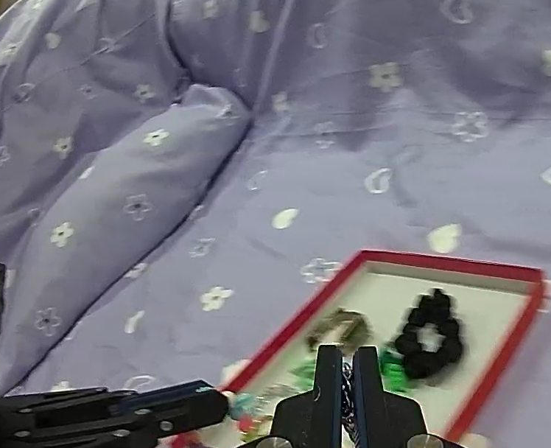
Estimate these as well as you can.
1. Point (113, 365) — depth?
55.4 centimeters
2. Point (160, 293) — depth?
65.0 centimeters
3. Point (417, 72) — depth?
55.9 centimeters
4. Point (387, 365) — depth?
33.8 centimeters
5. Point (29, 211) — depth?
80.1 centimeters
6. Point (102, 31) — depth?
92.8 centimeters
